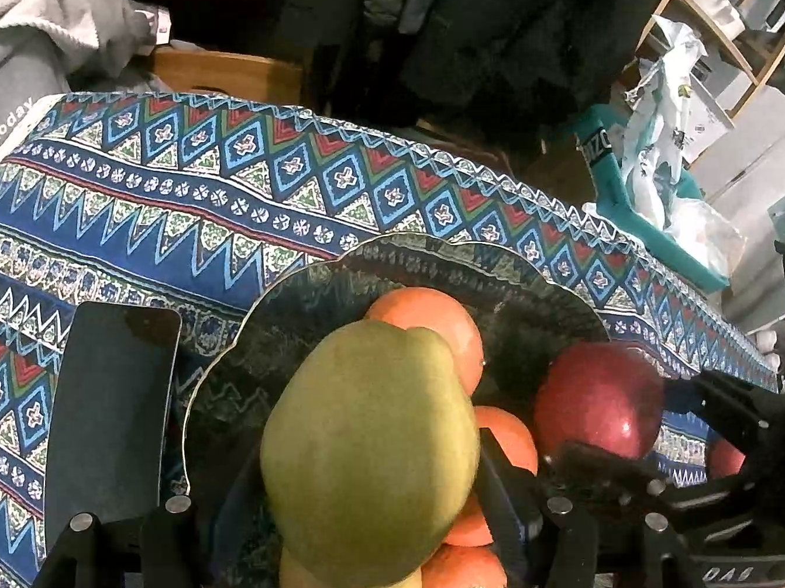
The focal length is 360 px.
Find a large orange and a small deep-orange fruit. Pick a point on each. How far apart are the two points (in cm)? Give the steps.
Large orange: pixel (406, 307), depth ≈ 15.8 cm
Small deep-orange fruit: pixel (464, 582), depth ≈ 13.0 cm
Difference across the image ≈ 12.6 cm
Depth difference = 15.8 - 13.0 = 2.8 cm
Straight-line distance = sqrt(difference across the image^2 + depth difference^2) = sqrt(12.6^2 + 2.8^2) = 12.9 cm
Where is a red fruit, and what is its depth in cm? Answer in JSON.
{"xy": [601, 394], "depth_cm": 12.2}
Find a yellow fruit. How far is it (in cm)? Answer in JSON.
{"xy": [370, 439], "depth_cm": 7.9}
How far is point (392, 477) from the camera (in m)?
0.08
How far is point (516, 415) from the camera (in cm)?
20.1
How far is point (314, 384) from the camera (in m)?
0.09
